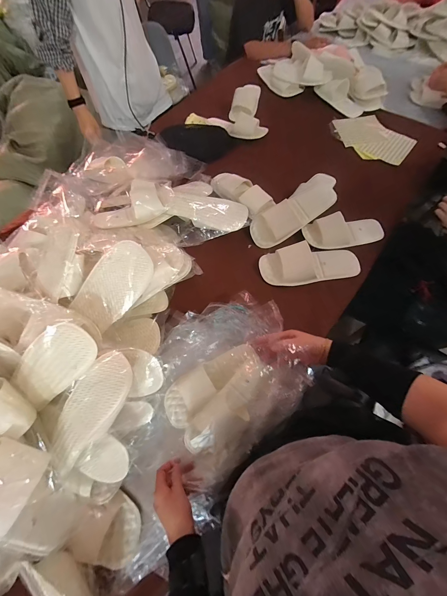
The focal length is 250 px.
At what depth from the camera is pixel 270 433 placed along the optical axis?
1.756 feet

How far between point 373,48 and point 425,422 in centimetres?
192.9

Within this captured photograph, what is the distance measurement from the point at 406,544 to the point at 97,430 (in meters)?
0.419

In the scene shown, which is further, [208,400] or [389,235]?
[389,235]

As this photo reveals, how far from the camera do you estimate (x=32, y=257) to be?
24.47 inches

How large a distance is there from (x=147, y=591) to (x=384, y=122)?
157.8 cm

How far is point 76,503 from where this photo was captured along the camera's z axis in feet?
1.515

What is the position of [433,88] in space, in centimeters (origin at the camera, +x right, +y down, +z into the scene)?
(93.2, -92.7, 112.8)

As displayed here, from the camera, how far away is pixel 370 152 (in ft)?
3.040

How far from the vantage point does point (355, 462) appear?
0.825 ft

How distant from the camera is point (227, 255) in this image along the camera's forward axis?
28.01 inches

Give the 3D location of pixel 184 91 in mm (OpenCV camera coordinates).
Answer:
(-225, -1177, 1454)

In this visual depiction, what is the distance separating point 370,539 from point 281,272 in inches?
22.16

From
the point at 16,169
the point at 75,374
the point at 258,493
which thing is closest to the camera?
the point at 258,493

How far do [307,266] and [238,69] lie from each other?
3.535 feet

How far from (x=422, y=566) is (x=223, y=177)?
35.06 inches

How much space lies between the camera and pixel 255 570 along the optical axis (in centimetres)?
22.8

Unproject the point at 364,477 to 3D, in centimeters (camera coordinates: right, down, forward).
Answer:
(13.1, 16.7, 23.6)

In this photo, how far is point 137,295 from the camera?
533 millimetres

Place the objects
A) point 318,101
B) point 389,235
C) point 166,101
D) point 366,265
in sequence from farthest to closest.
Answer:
point 166,101 > point 318,101 > point 389,235 > point 366,265

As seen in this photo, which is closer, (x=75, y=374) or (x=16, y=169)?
(x=75, y=374)

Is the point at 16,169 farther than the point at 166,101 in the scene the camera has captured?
Yes

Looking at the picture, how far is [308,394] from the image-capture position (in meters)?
0.521
